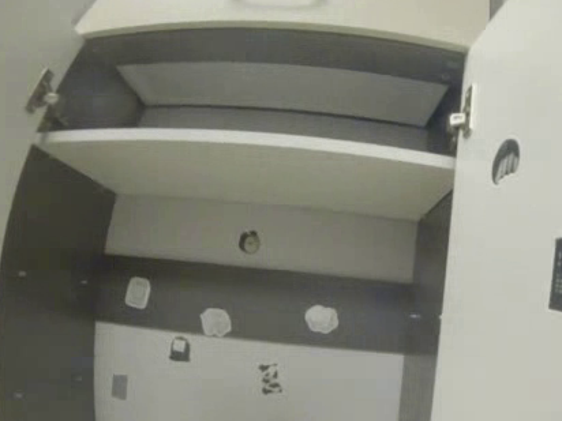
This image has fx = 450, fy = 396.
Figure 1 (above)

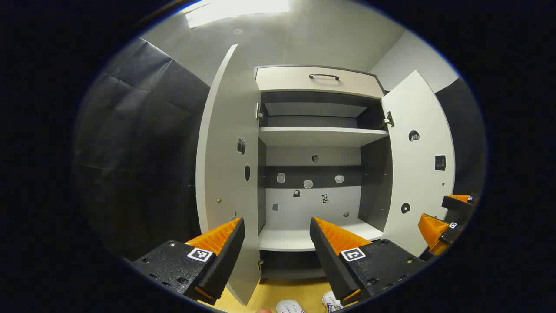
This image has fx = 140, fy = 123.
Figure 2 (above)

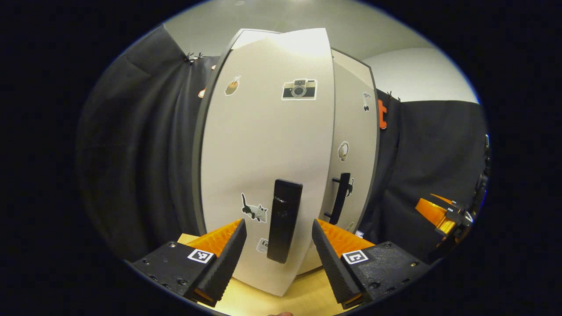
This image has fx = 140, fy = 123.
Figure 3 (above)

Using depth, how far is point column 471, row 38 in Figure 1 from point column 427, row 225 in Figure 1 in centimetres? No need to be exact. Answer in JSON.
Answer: {"answer_cm": 26}
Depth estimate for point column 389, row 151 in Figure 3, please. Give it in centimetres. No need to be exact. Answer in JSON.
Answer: {"answer_cm": 98}
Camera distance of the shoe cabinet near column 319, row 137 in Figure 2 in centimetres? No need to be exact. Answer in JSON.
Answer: {"answer_cm": 47}
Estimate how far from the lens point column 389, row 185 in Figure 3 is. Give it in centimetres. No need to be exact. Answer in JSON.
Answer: {"answer_cm": 102}
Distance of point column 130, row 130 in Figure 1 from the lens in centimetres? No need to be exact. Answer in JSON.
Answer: {"answer_cm": 42}
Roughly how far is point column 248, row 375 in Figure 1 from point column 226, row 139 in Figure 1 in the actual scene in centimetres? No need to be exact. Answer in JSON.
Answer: {"answer_cm": 35}
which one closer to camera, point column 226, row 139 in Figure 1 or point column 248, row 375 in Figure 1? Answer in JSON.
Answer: {"answer": "point column 226, row 139 in Figure 1"}
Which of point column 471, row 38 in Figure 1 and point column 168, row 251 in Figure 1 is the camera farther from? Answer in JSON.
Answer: {"answer": "point column 168, row 251 in Figure 1"}
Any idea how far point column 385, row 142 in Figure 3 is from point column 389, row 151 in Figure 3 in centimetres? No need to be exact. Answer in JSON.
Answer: {"answer_cm": 12}
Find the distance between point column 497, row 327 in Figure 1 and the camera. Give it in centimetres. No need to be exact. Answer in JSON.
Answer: {"answer_cm": 22}
